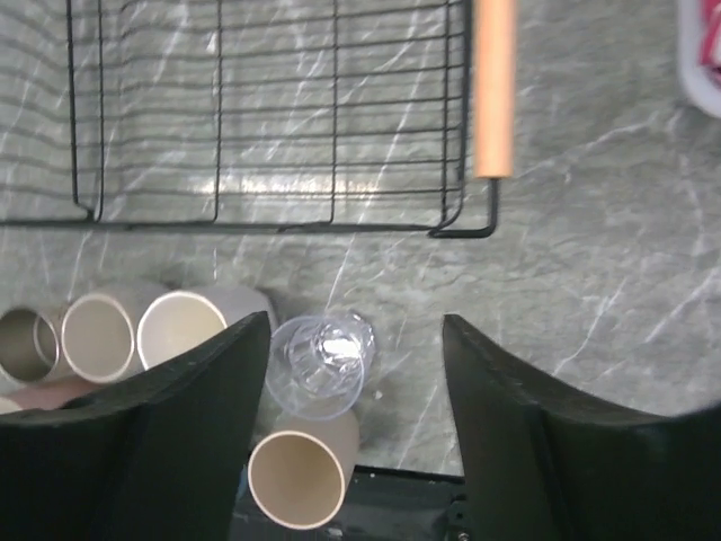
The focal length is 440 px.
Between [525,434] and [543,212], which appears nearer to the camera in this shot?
[525,434]

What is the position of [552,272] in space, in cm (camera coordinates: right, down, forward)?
(16.3, 0.4, 39.2)

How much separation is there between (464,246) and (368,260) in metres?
0.09

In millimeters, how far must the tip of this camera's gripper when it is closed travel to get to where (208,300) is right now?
219

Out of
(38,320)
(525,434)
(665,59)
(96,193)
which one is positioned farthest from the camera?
(96,193)

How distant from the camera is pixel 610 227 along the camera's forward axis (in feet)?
1.25

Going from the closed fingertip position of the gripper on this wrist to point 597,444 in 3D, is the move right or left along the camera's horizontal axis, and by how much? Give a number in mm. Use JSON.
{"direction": "right", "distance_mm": 30}

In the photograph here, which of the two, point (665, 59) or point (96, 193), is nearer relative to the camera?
point (665, 59)

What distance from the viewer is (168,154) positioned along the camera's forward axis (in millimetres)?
461

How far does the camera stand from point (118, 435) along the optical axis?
0.208 feet

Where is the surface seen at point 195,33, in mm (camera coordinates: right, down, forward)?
(-177, -239, 447)

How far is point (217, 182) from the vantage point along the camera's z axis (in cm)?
45.1

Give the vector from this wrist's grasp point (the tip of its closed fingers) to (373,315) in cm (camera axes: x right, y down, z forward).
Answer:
(1.0, 2.7, 27.8)

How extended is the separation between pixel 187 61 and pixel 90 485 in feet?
1.59

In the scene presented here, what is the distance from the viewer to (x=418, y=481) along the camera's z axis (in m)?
0.43

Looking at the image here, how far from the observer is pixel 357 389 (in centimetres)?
42.0

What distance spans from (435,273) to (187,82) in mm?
318

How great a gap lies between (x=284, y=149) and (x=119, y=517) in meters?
0.40

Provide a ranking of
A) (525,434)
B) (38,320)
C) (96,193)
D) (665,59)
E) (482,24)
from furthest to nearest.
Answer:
(96,193)
(38,320)
(665,59)
(482,24)
(525,434)

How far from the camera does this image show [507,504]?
0.08 m

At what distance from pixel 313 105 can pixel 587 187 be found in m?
0.26

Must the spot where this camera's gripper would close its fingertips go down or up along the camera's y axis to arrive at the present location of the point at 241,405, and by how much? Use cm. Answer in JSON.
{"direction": "down", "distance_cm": 1.9}

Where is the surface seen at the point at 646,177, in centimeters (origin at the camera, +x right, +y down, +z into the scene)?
(23.5, -7.7, 37.2)

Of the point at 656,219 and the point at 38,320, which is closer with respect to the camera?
the point at 656,219

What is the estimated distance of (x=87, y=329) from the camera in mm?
415

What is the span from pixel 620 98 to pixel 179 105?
1.372 feet

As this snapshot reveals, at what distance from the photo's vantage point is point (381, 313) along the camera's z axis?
0.42 m
